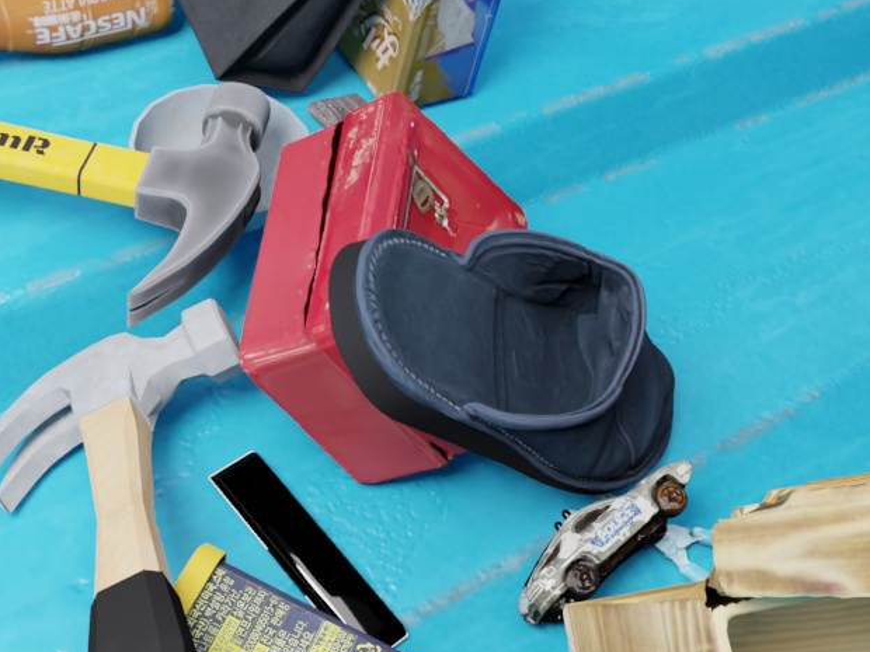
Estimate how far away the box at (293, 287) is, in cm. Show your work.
Opposite edges: (426, 116), (330, 456)
Actual size ~ 17.9 cm
Size in the image = sqrt((426 - 330)**2 + (456 - 116)**2) = 353 px
Focal length ~ 1290 px
Depth = focal length * actual size / size in the image = 1290 * 17.9 / 353 = 65.4 cm
